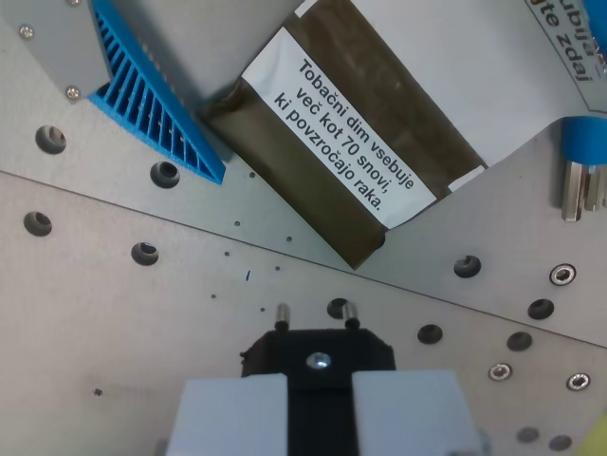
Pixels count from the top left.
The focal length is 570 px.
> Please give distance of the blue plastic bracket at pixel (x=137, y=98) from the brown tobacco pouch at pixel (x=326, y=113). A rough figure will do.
105 mm
